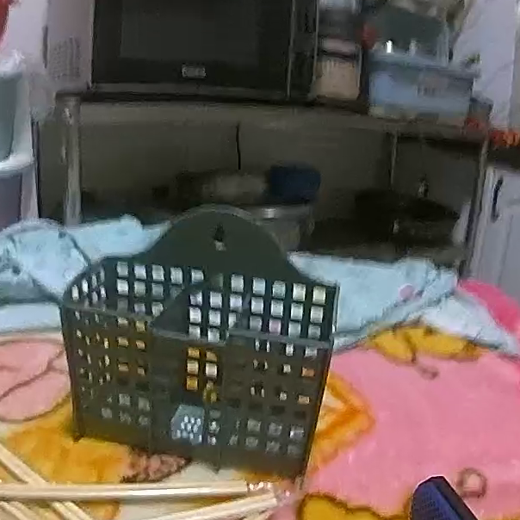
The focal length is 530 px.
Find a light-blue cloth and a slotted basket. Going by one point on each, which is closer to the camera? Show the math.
Light-blue cloth: at (8, 285), depth ~ 57.3 cm
Slotted basket: at (199, 343), depth ~ 32.2 cm
Comparison: 32.2 < 57.3
Closer to the camera: slotted basket
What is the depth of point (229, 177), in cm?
111.6
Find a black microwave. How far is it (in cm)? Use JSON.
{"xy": [137, 24], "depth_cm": 76.9}
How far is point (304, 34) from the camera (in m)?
0.912
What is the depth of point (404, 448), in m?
0.381
